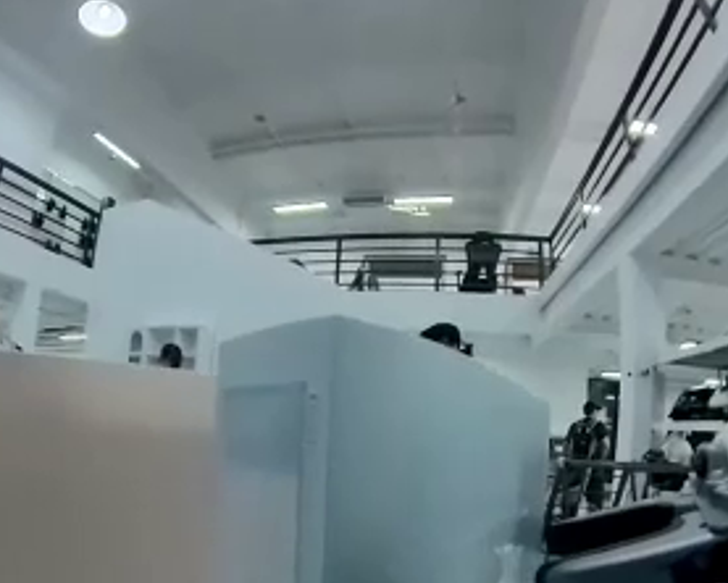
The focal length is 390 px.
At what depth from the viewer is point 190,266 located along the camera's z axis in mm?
4354

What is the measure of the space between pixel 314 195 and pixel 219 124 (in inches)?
102.63

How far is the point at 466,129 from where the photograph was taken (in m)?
6.92

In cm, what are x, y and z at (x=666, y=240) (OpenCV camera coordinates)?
(201.4, -46.1, 248.5)

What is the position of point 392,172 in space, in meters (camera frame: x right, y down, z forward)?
(0.568, -2.332, 8.064)

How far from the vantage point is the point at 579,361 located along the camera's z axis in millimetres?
5642

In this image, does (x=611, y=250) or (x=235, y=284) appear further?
(x=235, y=284)

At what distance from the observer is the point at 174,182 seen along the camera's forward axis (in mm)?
6850

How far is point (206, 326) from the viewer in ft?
13.12

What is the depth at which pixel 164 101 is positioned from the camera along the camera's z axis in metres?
6.24

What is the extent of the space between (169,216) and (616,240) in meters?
4.60

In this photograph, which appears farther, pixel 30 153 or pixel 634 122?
pixel 30 153

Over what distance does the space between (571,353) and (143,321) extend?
5834 mm

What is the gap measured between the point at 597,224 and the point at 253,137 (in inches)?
237.26

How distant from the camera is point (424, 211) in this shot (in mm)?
8737

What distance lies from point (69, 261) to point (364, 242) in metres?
4.05

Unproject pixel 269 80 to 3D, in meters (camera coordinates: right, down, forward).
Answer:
(-1.341, -3.292, 6.047)

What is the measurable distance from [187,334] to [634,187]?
13.223 feet

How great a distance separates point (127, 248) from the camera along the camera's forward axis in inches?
183.22

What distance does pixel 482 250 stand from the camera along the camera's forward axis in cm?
564.3
